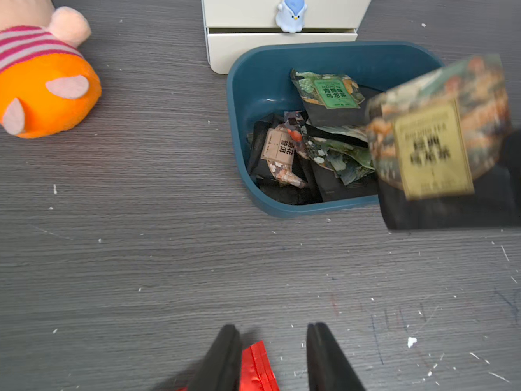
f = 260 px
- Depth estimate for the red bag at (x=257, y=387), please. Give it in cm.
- From the lens, the red bag at (x=257, y=387) is about 20.2 cm away.
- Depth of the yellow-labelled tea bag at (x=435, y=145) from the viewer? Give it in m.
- The yellow-labelled tea bag at (x=435, y=145) sits 0.150 m from the camera.
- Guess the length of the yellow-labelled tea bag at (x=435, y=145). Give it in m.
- The overall length of the yellow-labelled tea bag at (x=435, y=145) works out to 0.049 m.
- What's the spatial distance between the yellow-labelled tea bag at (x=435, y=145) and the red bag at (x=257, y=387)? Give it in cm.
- The actual distance between the yellow-labelled tea bag at (x=435, y=145) and the red bag at (x=257, y=387) is close to 20.3 cm.
